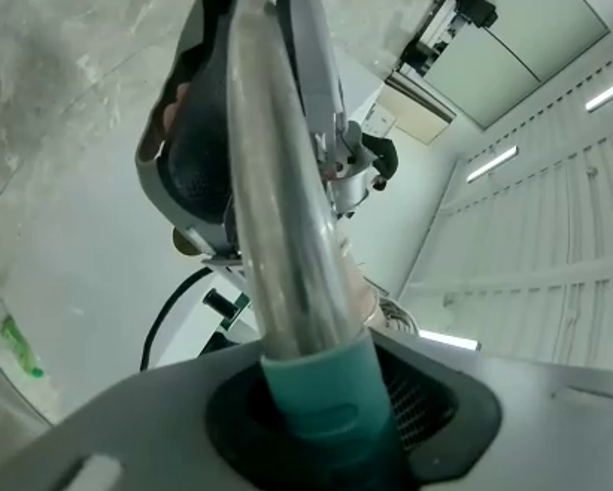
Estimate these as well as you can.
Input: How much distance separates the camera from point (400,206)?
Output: about 4.01 m
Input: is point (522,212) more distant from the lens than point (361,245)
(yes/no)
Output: no
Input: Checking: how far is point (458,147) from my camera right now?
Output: about 4.00 m
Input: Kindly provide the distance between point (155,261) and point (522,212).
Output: about 3.54 m
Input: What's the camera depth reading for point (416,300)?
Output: about 3.33 m
